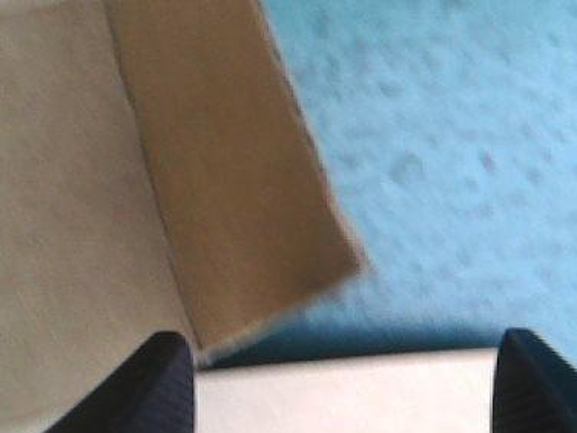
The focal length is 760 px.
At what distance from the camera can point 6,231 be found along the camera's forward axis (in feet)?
0.578

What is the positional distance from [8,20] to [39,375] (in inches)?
3.19

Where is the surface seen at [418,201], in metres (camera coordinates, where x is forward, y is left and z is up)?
(0.203, -0.035, 0.004)

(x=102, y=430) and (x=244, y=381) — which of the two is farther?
(x=244, y=381)

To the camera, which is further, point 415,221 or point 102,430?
point 415,221

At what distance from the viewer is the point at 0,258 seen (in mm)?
176

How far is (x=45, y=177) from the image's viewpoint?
177 mm

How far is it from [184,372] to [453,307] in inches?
4.40

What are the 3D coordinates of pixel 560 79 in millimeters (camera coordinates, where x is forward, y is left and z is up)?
(209, -77, 39)

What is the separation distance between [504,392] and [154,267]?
9.7cm

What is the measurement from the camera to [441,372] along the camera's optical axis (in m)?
0.209

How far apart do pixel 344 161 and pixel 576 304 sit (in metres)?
0.082

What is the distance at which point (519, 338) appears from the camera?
114mm

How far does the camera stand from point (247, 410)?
0.197 m

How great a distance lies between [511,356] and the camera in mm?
108

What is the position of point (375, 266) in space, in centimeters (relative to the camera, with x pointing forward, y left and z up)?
(20.2, -2.3, -1.3)

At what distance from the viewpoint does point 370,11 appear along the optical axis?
0.195 m

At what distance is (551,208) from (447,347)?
5.0cm

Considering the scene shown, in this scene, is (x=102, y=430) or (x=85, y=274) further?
(x=85, y=274)

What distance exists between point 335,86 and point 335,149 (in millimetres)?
16

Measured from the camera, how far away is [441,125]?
202 mm
